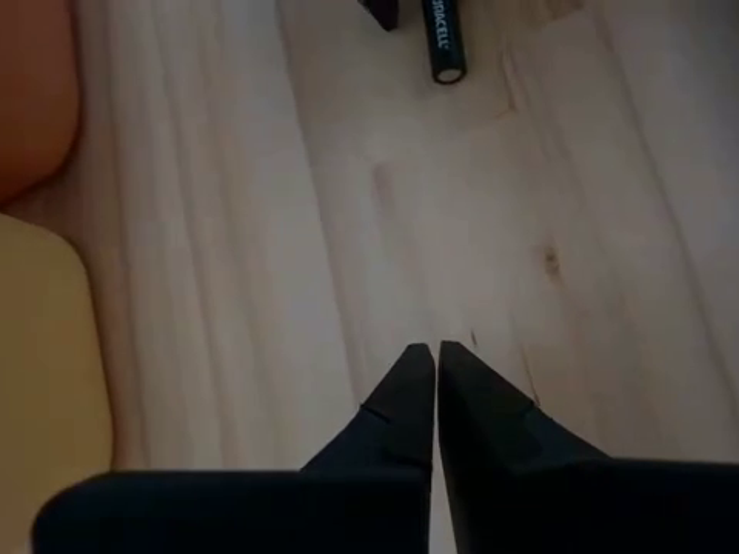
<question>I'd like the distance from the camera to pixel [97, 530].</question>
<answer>Pixel [97, 530] sits about 3.8 cm away.</answer>
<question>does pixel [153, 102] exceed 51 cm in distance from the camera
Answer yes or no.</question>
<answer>No.</answer>
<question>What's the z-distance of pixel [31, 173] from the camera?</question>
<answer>Pixel [31, 173] sits about 21.0 cm away.</answer>
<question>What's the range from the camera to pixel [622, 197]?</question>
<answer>Estimated at 12.6 cm.</answer>
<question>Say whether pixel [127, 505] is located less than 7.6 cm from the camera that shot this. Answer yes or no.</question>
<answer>Yes.</answer>
